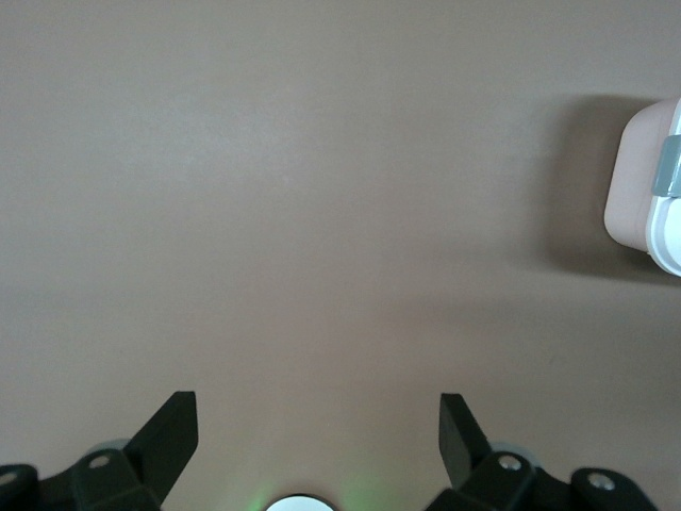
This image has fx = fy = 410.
the surface at [348, 319] observed depth (mm): 640
the box at [651, 184] → the surface at [269, 119] length (mm): 496
the box at [651, 184] z distance from camera (mm): 483
the surface at [299, 226] distance to camera (mm): 616
range the surface at [230, 164] to the surface at [348, 319] (mm): 292
the surface at [269, 119] depth from viewpoint (mm): 591
the surface at [299, 226] to the surface at [574, 272] straight line (mm): 419
the surface at [336, 145] distance to camera (mm): 595
